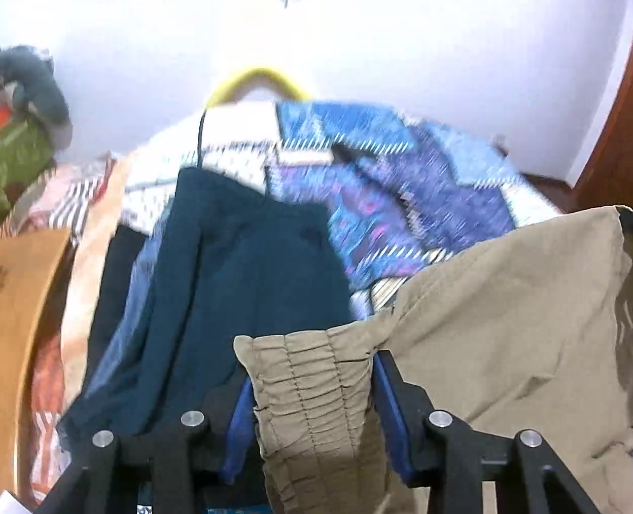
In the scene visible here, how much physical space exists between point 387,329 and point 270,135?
1.494ft

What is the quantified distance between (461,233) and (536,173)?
1.885 metres

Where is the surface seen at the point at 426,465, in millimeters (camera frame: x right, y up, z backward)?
(26, -49, -59)

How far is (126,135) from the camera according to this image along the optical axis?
1112 millimetres

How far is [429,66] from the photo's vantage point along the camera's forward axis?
1.136 m

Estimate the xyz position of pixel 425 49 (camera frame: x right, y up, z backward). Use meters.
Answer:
(0.466, 0.910, -1.072)

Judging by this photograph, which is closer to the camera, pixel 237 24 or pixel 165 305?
pixel 165 305

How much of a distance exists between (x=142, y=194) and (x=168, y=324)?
27.0 centimetres

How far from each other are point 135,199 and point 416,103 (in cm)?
130.4

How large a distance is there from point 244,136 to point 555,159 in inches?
84.18

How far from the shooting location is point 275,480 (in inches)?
3.70

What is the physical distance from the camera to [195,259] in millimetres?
266

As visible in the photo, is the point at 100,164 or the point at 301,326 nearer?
the point at 301,326

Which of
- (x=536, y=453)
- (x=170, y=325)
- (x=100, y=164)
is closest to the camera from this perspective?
(x=536, y=453)

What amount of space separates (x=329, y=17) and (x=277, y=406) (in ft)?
4.249

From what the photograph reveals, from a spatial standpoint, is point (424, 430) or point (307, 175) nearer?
point (424, 430)

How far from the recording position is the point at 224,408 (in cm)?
7.8

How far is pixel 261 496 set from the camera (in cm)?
19.0

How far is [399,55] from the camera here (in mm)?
1090

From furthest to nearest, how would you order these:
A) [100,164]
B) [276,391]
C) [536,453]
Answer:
[100,164], [276,391], [536,453]

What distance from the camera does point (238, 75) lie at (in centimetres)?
105.1

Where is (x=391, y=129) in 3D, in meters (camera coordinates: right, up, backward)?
(0.141, 0.246, -0.550)

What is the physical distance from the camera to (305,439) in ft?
0.316
